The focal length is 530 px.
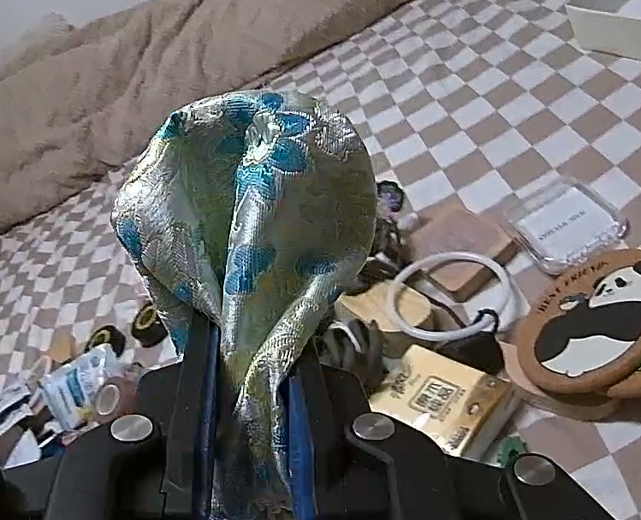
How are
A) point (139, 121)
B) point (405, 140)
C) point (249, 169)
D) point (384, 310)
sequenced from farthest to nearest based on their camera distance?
1. point (139, 121)
2. point (405, 140)
3. point (384, 310)
4. point (249, 169)

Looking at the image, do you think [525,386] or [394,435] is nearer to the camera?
[394,435]

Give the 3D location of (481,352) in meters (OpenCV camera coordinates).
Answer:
(0.095, 0.056, 0.299)

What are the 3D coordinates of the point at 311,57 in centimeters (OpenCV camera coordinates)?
(-1.1, -34.0, 84.8)

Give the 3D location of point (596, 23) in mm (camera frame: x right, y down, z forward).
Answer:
(273, -213, 420)

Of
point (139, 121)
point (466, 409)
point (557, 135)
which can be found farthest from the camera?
point (139, 121)

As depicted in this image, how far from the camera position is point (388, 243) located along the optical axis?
0.39m

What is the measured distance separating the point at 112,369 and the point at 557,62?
53.9cm

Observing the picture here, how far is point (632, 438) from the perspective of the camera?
0.736 feet

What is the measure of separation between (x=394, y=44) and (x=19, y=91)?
0.74 m

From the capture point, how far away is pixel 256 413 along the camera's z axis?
0.10 meters

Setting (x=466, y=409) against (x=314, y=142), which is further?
(x=466, y=409)

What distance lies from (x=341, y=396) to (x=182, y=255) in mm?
41

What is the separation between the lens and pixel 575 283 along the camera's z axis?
0.944ft

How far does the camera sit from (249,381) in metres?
0.10

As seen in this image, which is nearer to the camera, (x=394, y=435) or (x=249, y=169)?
(x=394, y=435)

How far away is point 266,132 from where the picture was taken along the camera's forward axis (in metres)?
0.10

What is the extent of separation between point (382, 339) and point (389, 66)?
47.2 cm

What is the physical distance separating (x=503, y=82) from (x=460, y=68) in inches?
3.01

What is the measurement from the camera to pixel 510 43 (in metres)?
0.55

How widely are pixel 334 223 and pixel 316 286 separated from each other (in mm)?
13

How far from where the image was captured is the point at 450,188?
44.6cm

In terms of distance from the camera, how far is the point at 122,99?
2.975ft
